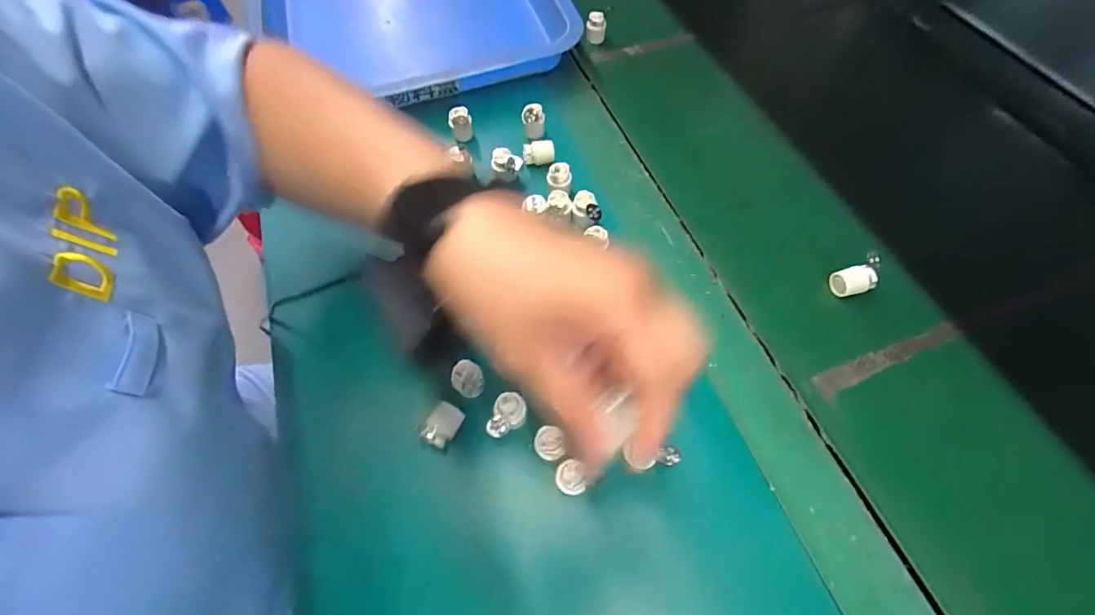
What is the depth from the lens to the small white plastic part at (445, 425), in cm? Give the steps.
Edge pixels: (454, 405), (430, 445)
Real size across the line of sight ≈ 3.1 cm
Size in the image = √((454 - 430)² + (445 - 405)²) = 47 px
Focal length ≈ 470 px
Depth = focal length × real size / size in the image = 470 × 3.1 / 47 = 31.0 cm
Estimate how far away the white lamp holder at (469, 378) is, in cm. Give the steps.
Edge pixels: (467, 359), (467, 398)
Real size across the line of sight ≈ 2.7 cm
Size in the image = 398 - 359 = 39 px
Depth = focal length × real size / size in the image = 470 × 2.7 / 39 = 32.5 cm
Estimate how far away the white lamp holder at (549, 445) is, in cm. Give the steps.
Edge pixels: (549, 425), (549, 462)
Real size across the line of sight ≈ 2.4 cm
Size in the image = 462 - 425 = 37 px
Depth = focal length × real size / size in the image = 470 × 2.4 / 37 = 30.5 cm
